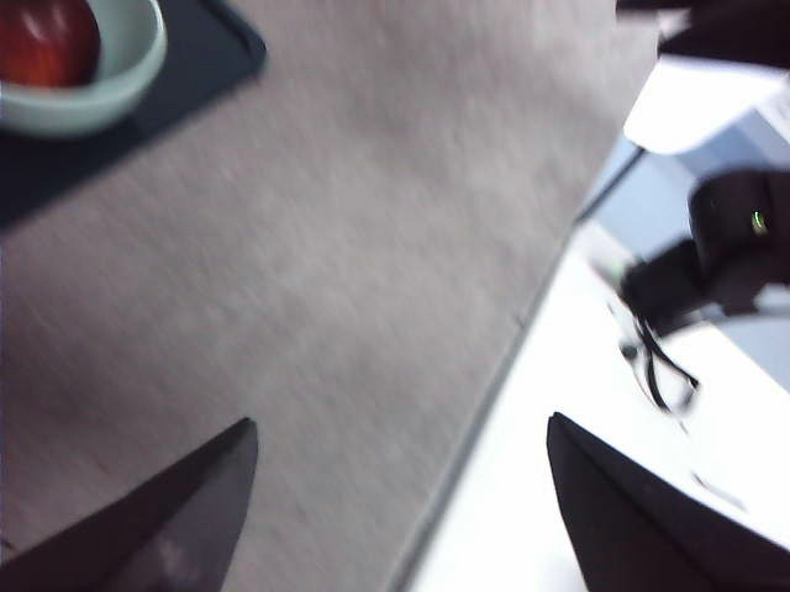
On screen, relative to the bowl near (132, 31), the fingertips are lower.
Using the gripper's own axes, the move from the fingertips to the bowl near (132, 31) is 6.0 inches left, 3.9 inches up and 9.4 inches forward.
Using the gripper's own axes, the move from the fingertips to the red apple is 6.9 inches left, 3.6 inches up and 7.8 inches forward.
